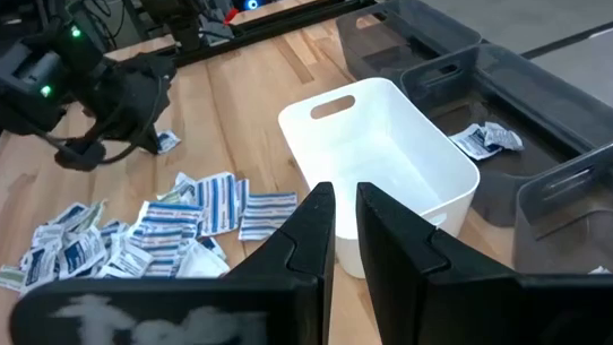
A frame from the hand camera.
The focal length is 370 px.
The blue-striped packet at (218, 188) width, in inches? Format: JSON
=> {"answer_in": 1.7}
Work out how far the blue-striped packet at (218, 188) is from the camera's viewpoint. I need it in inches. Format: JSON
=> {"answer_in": 17.5}
